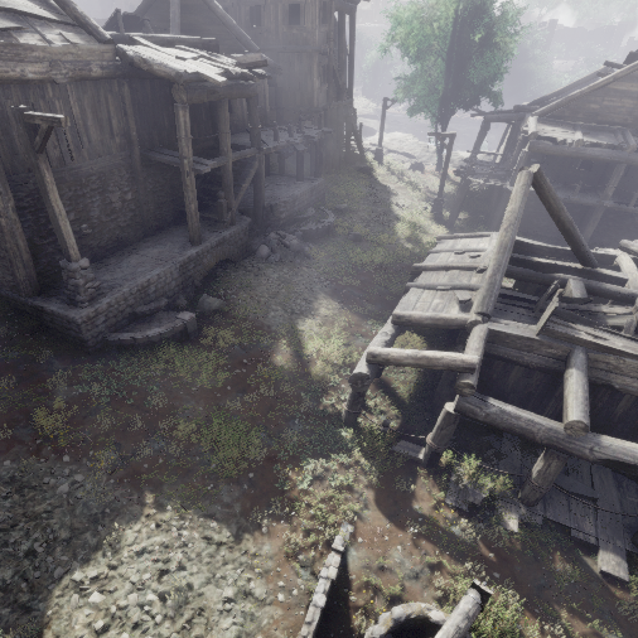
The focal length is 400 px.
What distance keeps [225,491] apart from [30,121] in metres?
9.09

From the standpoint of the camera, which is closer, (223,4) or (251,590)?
(251,590)

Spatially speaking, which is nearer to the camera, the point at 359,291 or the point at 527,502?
the point at 527,502

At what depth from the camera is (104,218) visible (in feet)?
44.0

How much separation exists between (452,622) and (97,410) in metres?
8.71

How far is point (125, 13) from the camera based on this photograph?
17989mm

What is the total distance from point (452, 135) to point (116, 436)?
913 inches

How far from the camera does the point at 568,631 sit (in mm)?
7301

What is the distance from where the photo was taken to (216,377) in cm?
1143

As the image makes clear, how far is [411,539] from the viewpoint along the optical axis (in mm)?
8410

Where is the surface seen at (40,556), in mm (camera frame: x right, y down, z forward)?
(-5090, 4349, 6782)

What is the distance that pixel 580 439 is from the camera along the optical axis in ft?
27.7

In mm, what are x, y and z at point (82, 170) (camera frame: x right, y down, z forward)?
(-7229, -4468, 12236)

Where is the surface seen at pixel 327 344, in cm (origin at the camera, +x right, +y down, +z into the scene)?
(23, 89, 1322)

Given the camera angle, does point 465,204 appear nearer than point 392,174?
Yes

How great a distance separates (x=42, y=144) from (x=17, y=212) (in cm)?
263

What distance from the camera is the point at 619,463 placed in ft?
27.0

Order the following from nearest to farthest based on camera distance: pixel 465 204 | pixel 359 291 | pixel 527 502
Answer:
1. pixel 527 502
2. pixel 359 291
3. pixel 465 204

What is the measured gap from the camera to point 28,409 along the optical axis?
920cm

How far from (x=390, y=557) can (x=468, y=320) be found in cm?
623

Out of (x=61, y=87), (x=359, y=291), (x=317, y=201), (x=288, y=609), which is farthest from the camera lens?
(x=317, y=201)

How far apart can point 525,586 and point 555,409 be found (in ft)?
14.4

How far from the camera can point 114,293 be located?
38.0 feet
